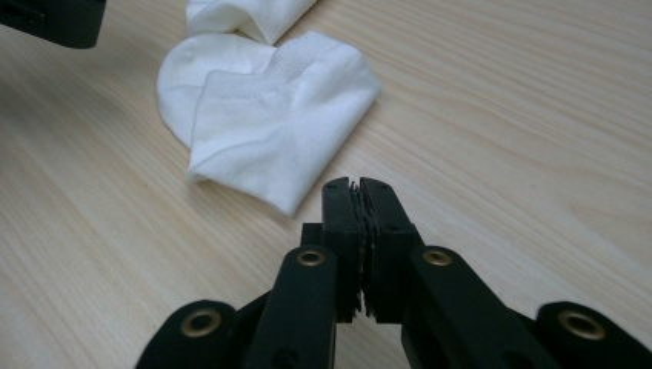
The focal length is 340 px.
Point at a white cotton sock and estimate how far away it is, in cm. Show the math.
Position in the image: (263, 19)
Endpoints: (188, 22), (294, 22)
Apparent size = 294 - 188 = 106 px
True size ≈ 6.1 cm
Depth = focal length * true size / apparent size = 340 * 6.1 / 106 = 19.6 cm
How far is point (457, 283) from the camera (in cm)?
6.0
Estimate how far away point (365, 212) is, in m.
0.085
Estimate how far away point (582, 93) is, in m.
0.176
